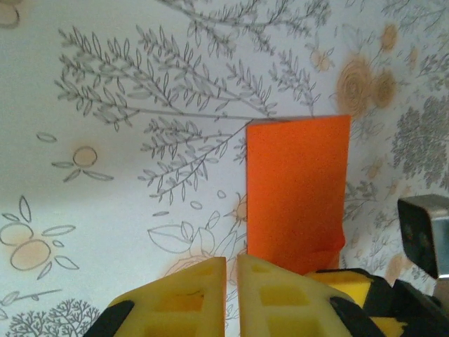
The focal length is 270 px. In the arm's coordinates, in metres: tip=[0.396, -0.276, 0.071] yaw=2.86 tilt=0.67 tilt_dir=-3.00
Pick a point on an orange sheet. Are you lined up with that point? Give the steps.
Orange sheet: pixel (298, 157)
Where the gripper would land if it went straight down: (170, 223)
Offset right in the image ≈ 0.087 m
Offset up in the image ≈ 0.024 m
Image right, in the arm's axes = (cos(yaw), sin(yaw)) = (cos(2.86), sin(2.86)) = (-0.961, 0.278)
Image up, in the arm's axes = (-sin(yaw), cos(yaw)) = (-0.278, -0.961)
Move = offset right × image right + offset up × image up = 0.087 × (-0.961, 0.278) + 0.024 × (-0.278, -0.961) = (-0.090, 0.001) m
Target = tip + move = (0.396, -0.276) + (-0.090, 0.001) = (0.306, -0.275) m
Distance to move = √((-0.090)² + 0.001²) = 0.090 m
Lined up (within 0.02 m)? 0.090 ≥ 0.02, so no
